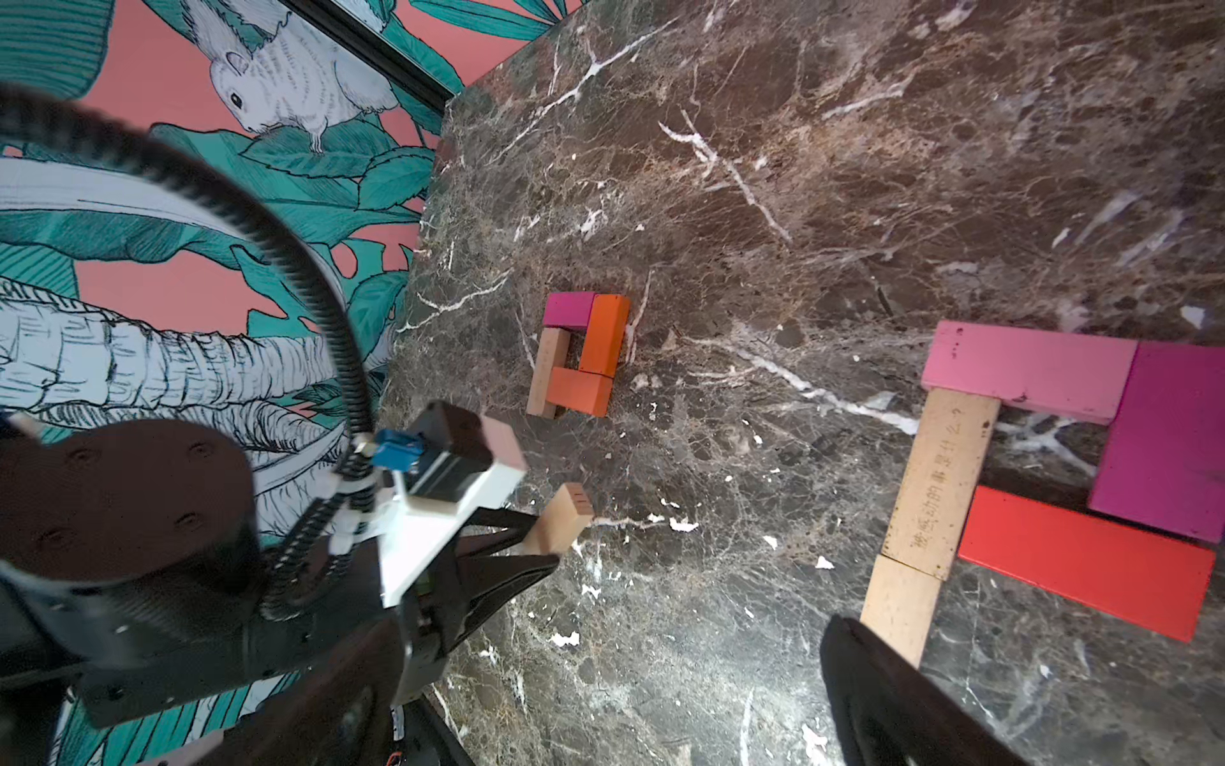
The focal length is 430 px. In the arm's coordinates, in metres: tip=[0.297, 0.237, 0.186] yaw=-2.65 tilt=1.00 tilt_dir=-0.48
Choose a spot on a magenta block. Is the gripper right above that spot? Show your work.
Magenta block: pixel (568, 309)
Spot straight below the gripper: (832, 584)
Error right in the image ≈ -0.179 m
Error up in the image ≈ 0.196 m
Image right, in the arm's axes = (cos(yaw), sin(yaw)) = (cos(-2.65), sin(-2.65)) = (-0.882, -0.472)
Image up, in the arm's axes = (-sin(yaw), cos(yaw)) = (0.472, -0.882)
Move = error right × image right + error up × image up = -0.179 × (-0.882, -0.472) + 0.196 × (0.472, -0.882) = (0.250, -0.088) m
New position = tip + move = (0.297, 0.237) + (0.250, -0.088) = (0.547, 0.149) m
Length of the move = √(0.250² + (-0.088)²) = 0.265 m
Lined up (within 0.02 m)? 0.265 ≥ 0.02, so no
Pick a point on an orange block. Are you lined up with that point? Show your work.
Orange block: pixel (610, 307)
Spot straight below the gripper: (832, 584)
Error right in the image ≈ -0.131 m
Error up in the image ≈ 0.183 m
Image right, in the arm's axes = (cos(yaw), sin(yaw)) = (cos(-2.65), sin(-2.65)) = (-0.882, -0.472)
Image up, in the arm's axes = (-sin(yaw), cos(yaw)) = (0.472, -0.882)
Move = error right × image right + error up × image up = -0.131 × (-0.882, -0.472) + 0.183 × (0.472, -0.882) = (0.202, -0.100) m
New position = tip + move = (0.297, 0.237) + (0.202, -0.100) = (0.499, 0.137) m
Length of the move = √(0.202² + (-0.100)²) = 0.225 m
Lined up (within 0.02 m)? 0.225 ≥ 0.02, so no
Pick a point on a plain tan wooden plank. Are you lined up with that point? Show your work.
Plain tan wooden plank: pixel (959, 416)
Spot straight below the gripper: (832, 584)
Error right in the image ≈ 0.065 m
Error up in the image ≈ 0.068 m
Image right, in the arm's axes = (cos(yaw), sin(yaw)) = (cos(-2.65), sin(-2.65)) = (-0.882, -0.472)
Image up, in the arm's axes = (-sin(yaw), cos(yaw)) = (0.472, -0.882)
Move = error right × image right + error up × image up = 0.065 × (-0.882, -0.472) + 0.068 × (0.472, -0.882) = (-0.025, -0.091) m
New position = tip + move = (0.297, 0.237) + (-0.025, -0.091) = (0.272, 0.146) m
Length of the move = √((-0.025)² + (-0.091)²) = 0.094 m
Lined up (within 0.02 m)? 0.094 ≥ 0.02, so no
